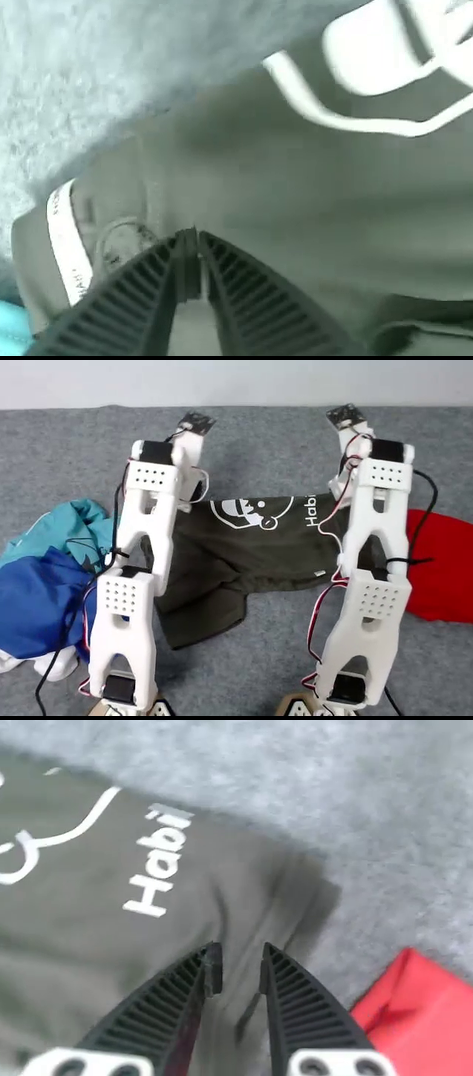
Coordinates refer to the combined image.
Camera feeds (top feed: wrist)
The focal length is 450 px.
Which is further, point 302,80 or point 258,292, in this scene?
point 302,80

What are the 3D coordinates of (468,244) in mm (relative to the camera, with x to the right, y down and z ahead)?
(84, 24, 167)

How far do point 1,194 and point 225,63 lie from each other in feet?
0.329

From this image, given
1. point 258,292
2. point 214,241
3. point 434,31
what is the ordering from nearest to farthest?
point 258,292
point 214,241
point 434,31

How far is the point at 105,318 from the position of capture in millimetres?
92

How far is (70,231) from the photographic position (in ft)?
0.507

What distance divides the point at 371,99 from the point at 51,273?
5.03 inches

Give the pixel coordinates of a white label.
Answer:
(62, 239)

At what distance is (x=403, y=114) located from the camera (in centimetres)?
16.1

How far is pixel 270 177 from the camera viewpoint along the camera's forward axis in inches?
6.21

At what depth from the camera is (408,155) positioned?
16.4 cm

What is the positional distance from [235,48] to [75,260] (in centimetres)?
9.2

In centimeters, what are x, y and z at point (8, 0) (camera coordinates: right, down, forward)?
(-7.9, -6.2, 15.3)

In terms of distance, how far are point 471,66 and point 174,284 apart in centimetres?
12.4

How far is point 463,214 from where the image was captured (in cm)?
16.6

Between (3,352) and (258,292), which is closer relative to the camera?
(258,292)

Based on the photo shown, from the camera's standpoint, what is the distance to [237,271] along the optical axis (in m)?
0.110

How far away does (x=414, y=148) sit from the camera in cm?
16.4
